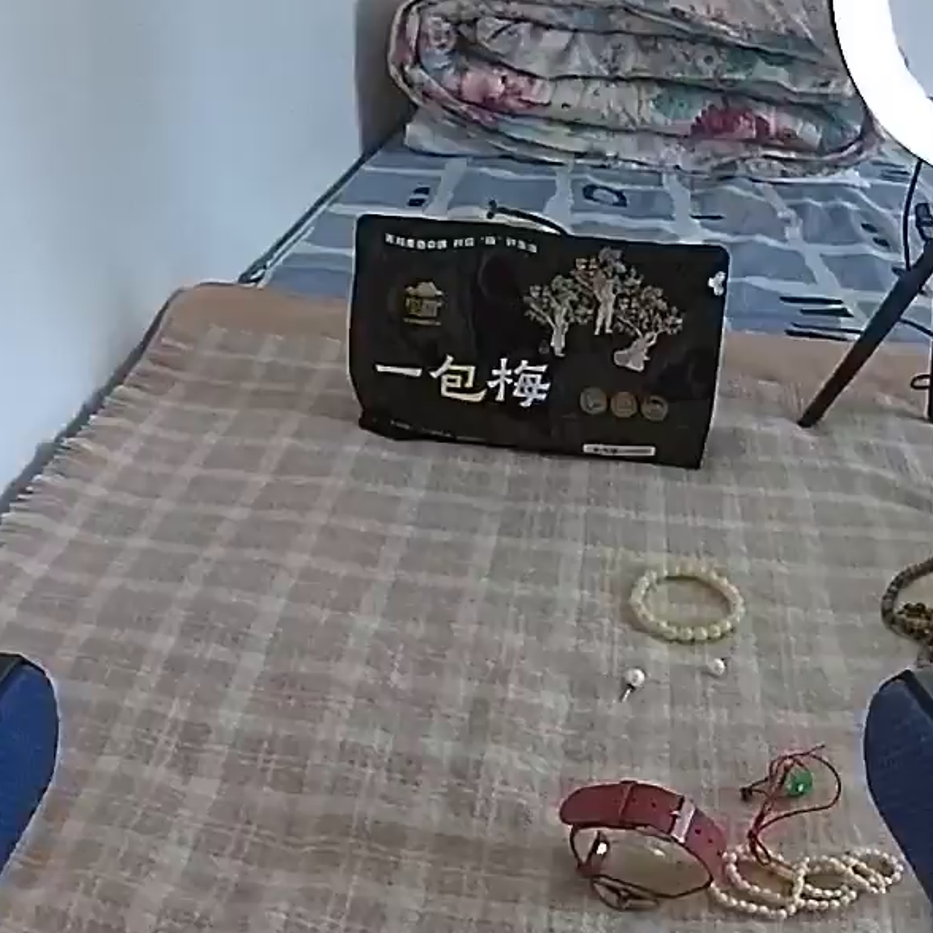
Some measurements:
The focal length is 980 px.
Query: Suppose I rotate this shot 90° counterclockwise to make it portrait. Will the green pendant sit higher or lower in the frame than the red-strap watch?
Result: Higher
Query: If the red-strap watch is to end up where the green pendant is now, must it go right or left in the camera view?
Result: Right
